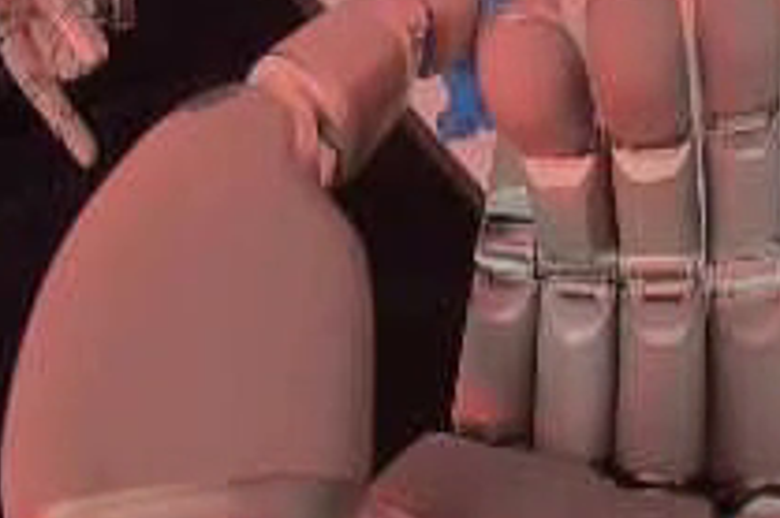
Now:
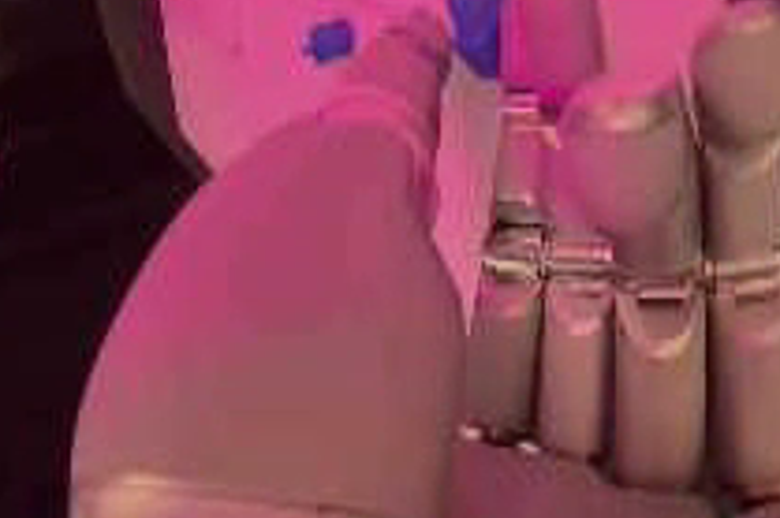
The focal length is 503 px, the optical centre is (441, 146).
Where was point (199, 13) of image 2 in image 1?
out of view
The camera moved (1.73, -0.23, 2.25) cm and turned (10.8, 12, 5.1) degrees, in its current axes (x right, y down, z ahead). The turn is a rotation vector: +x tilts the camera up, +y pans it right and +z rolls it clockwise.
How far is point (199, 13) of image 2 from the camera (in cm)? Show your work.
Match in image 1: out of view, so can't triangulate
Depth by eye ≈ 28.9 cm
